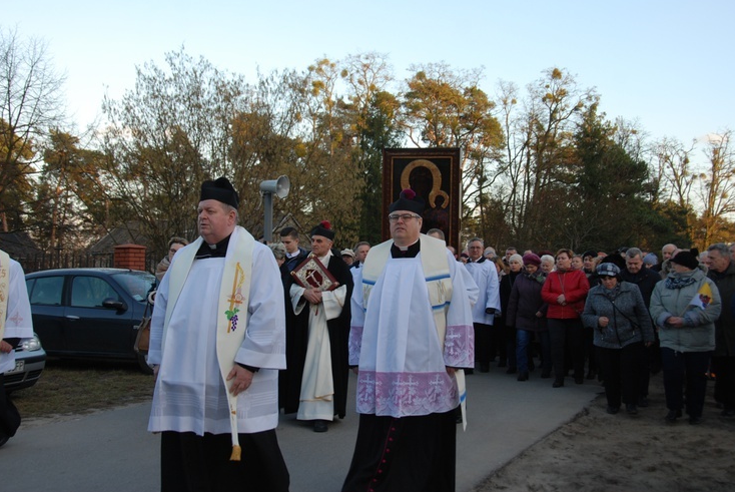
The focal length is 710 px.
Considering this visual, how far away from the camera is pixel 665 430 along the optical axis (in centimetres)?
768

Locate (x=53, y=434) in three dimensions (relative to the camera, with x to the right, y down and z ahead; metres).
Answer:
(-3.07, 1.84, 6.98)

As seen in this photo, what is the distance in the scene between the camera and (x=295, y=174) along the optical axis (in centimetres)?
2556

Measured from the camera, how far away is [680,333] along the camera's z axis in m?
7.99

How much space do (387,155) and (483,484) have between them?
12600 millimetres

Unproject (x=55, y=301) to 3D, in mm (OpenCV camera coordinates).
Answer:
(-4973, 878, 11376)

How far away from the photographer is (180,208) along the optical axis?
2273cm

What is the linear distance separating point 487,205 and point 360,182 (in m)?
12.5

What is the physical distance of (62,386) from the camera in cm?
976

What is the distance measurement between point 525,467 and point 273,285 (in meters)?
3.12

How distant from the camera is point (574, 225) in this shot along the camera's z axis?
34.5 m

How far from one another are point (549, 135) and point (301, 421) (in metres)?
35.1

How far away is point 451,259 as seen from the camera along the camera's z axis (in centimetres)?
513

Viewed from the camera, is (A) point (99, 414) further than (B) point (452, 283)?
Yes

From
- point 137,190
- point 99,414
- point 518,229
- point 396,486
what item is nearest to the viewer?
point 396,486

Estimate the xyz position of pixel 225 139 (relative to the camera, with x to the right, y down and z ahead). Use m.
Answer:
(-4.59, -3.44, 23.12)

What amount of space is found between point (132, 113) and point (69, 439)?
1712 cm

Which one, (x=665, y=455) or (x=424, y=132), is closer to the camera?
(x=665, y=455)

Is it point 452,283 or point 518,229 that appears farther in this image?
point 518,229

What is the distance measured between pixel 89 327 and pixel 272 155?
14.0 m

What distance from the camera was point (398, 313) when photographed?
16.3ft

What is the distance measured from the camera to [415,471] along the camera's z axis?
4.80 metres

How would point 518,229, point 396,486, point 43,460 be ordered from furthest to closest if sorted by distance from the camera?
1. point 518,229
2. point 43,460
3. point 396,486
